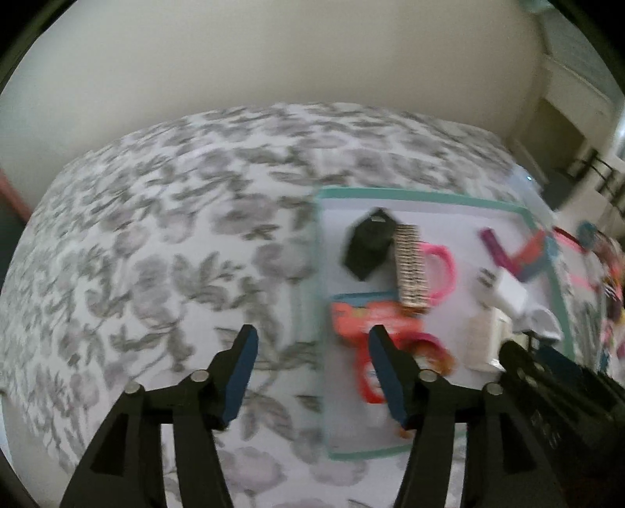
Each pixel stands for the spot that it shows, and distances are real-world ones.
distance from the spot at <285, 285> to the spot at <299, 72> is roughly 42.2 cm
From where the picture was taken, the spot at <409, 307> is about 16.2 cm away.
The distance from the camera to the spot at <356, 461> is 14.3 cm.
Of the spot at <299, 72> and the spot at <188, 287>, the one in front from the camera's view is the spot at <188, 287>.
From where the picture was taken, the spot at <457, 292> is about 20.4 cm away.
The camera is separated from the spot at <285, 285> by 21.5 cm.
